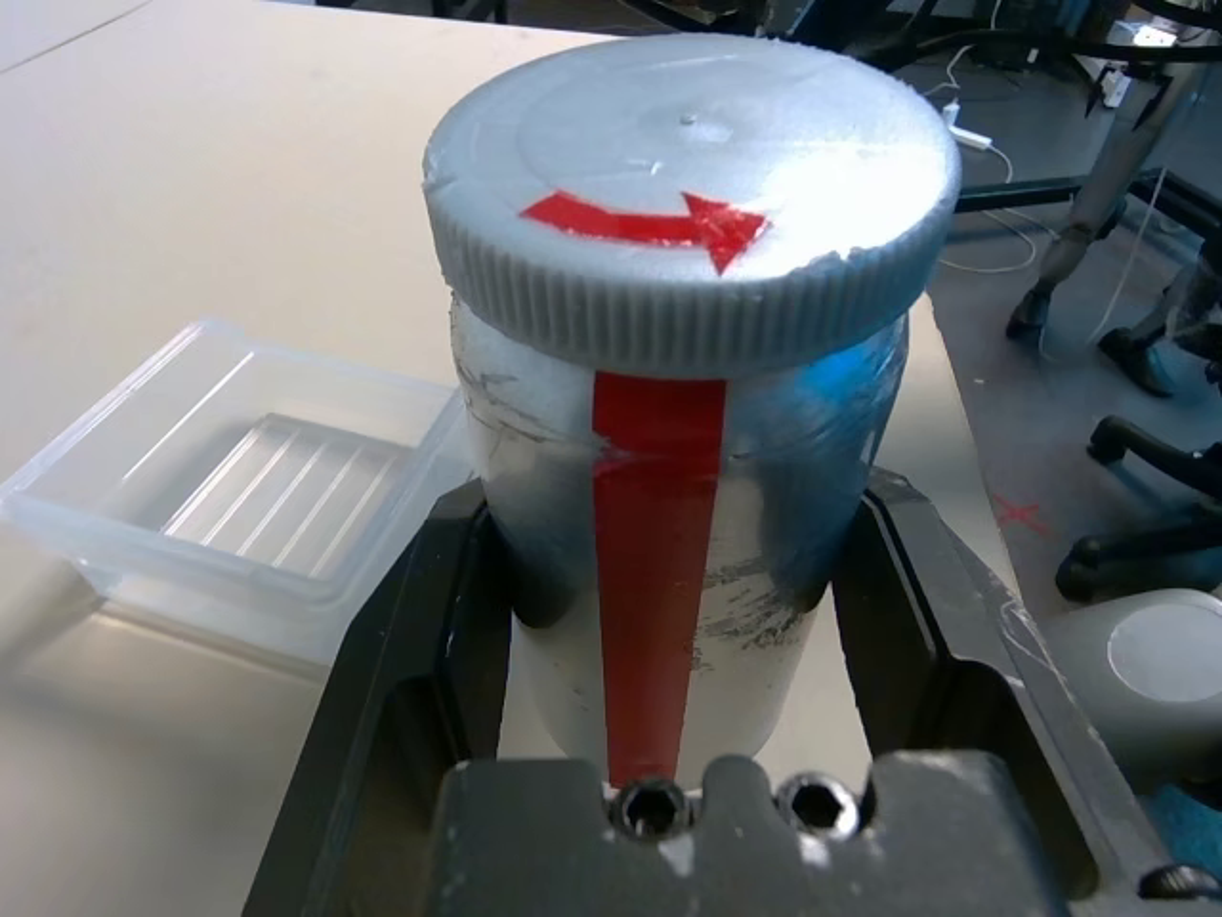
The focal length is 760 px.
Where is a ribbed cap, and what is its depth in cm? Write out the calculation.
Location: (673, 205)
Opposite edges: (428, 207), (951, 207)
Span in pixels = 951 - 428 = 523 px
True span ≈ 4.8 cm
Depth = focal length * true span / span in pixels = 760 * 4.8 / 523 = 7.0 cm
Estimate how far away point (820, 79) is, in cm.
8.4
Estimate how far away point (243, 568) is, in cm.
18.1
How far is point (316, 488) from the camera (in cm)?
25.1
